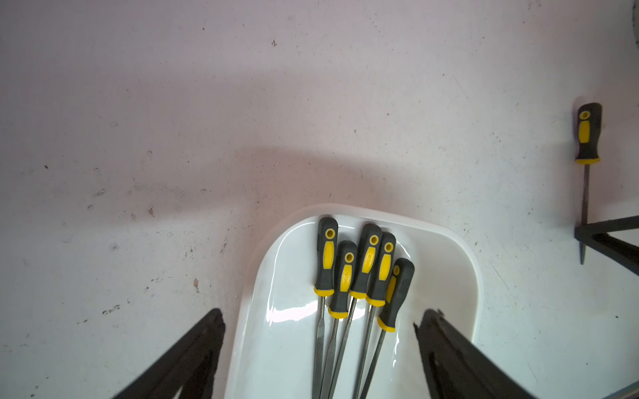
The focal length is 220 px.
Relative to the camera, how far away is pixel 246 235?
0.609 ft

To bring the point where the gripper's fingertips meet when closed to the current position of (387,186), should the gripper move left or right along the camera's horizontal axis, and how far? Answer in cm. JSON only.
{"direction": "right", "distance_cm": 6.3}

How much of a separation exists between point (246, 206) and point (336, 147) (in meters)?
0.091

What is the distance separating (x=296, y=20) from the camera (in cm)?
18.9

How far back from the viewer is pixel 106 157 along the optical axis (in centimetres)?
16.4

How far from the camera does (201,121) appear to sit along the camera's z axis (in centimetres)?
17.6

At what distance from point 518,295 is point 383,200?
192mm

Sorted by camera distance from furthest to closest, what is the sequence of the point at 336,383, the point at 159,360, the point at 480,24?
the point at 480,24 → the point at 336,383 → the point at 159,360

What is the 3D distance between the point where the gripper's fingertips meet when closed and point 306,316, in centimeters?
11.5

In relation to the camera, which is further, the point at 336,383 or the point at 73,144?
the point at 336,383

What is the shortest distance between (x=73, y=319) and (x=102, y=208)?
0.078 m

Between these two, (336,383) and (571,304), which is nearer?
(336,383)

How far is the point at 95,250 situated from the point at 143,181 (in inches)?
2.29

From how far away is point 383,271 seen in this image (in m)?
0.196

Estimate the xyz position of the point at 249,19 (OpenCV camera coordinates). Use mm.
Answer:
(-59, -135, 182)

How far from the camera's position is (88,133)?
162 millimetres

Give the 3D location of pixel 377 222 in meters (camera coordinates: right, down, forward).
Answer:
(0.053, 0.023, 0.205)

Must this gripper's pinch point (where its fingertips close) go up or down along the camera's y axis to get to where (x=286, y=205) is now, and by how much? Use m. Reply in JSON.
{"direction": "up", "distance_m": 0.043}

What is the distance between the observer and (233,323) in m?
0.186

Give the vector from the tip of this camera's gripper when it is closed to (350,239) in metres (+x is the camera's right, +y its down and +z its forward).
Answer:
(0.027, -0.014, 0.108)

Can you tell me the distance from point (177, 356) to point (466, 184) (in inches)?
10.14

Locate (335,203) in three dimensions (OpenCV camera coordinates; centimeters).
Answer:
(1.3, 0.6, 19.9)

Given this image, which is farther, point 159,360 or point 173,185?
point 173,185

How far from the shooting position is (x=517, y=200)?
242mm

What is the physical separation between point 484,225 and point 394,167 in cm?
11.7

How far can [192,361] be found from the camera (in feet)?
0.237

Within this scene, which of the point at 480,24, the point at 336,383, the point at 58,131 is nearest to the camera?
the point at 58,131
